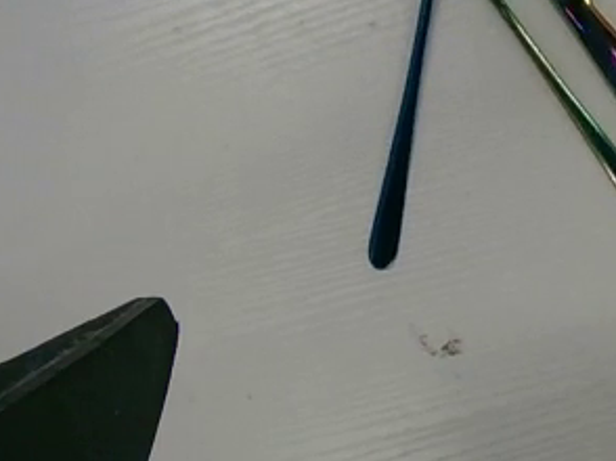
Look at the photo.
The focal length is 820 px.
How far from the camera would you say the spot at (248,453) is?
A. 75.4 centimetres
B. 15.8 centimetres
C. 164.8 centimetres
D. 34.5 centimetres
D. 34.5 centimetres
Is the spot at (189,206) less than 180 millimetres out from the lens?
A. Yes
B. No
B. No
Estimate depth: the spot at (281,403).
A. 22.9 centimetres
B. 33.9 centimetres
B. 33.9 centimetres
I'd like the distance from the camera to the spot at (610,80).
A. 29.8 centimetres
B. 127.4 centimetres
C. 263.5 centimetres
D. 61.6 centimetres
A. 29.8 centimetres
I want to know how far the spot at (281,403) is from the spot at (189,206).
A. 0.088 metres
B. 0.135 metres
A. 0.088 metres
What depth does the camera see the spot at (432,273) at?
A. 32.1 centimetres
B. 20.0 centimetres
A. 32.1 centimetres
